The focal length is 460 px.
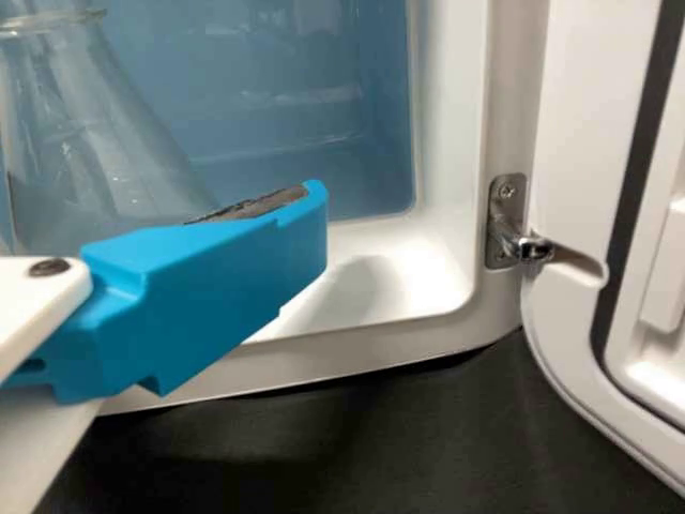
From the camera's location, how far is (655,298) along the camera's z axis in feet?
0.38

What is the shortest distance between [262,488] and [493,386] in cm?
8.9

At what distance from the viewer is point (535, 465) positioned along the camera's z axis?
0.480 feet

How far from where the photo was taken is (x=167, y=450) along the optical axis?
170 mm

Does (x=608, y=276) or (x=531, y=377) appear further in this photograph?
(x=531, y=377)

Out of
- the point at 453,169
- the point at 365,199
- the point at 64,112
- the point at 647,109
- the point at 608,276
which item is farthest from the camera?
the point at 365,199

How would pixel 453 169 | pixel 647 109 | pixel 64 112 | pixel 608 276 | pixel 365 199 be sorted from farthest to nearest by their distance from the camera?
pixel 365 199 > pixel 453 169 > pixel 64 112 > pixel 608 276 > pixel 647 109

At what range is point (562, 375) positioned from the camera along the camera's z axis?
0.15 meters

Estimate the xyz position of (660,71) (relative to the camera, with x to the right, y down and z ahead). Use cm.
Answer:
(6.8, -3.9, 9.9)

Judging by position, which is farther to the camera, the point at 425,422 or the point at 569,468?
the point at 425,422

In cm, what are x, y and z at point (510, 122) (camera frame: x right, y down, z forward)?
(5.1, -4.0, 13.9)

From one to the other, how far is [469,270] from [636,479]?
3.11 inches

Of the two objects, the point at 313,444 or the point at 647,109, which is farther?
the point at 313,444

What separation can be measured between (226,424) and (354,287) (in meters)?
0.07

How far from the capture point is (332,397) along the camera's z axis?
0.592 feet

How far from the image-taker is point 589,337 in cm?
13.8

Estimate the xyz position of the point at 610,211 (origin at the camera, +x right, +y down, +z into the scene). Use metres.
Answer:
(0.069, -0.012, 0.120)

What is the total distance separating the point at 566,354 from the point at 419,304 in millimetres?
52

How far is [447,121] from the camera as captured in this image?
0.17 metres

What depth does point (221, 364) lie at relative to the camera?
17.8 cm

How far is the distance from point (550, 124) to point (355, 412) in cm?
11.6

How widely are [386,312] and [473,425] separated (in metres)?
0.05

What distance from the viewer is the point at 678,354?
122mm
